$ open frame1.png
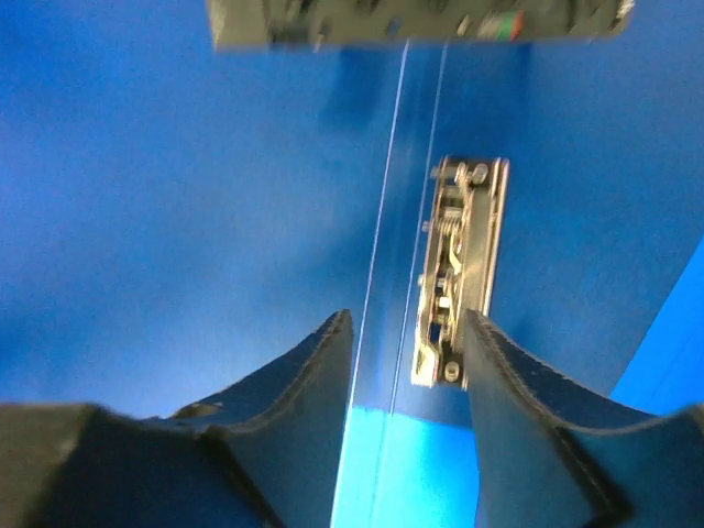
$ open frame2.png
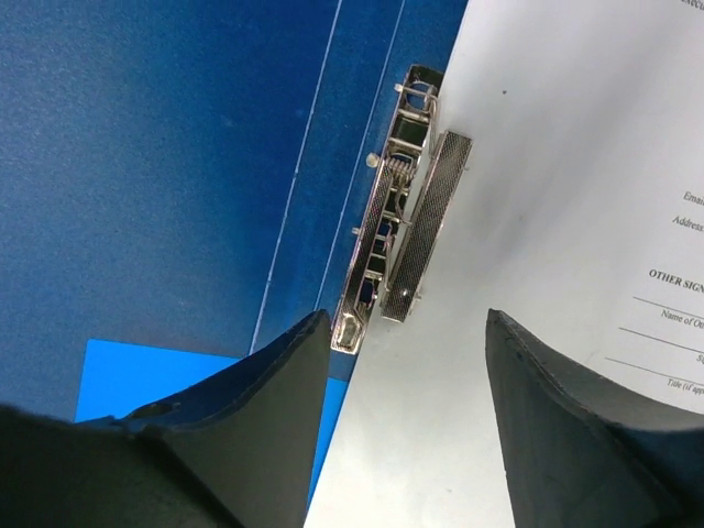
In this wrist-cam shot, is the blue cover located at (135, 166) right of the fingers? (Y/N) N.
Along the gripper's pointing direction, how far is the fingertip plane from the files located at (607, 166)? 5.0 centimetres.
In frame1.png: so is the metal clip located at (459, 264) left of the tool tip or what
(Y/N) N.
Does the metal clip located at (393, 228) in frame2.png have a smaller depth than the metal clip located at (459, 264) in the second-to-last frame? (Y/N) Y.
